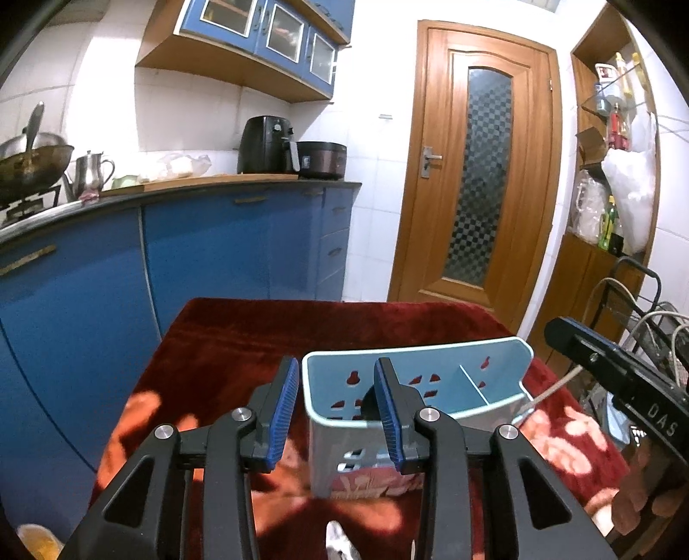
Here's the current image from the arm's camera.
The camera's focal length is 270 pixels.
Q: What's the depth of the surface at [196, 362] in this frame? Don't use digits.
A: two hundred eighty-five millimetres
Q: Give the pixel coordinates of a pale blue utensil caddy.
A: [446, 401]
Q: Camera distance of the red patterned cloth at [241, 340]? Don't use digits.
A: three hundred thirty-seven millimetres
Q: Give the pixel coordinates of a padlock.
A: not found
